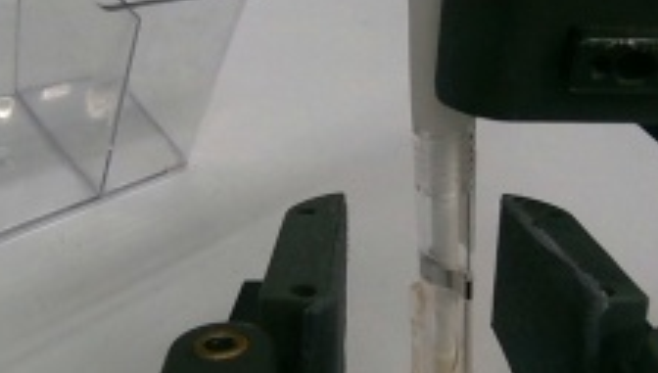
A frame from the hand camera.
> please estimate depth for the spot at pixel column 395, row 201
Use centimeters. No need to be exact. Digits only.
30
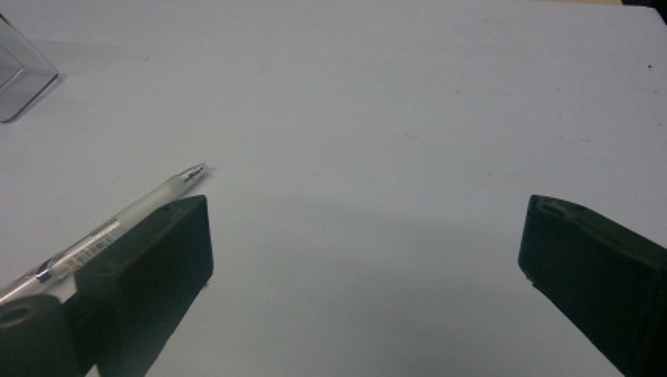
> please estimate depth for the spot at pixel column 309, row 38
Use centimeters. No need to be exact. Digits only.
28
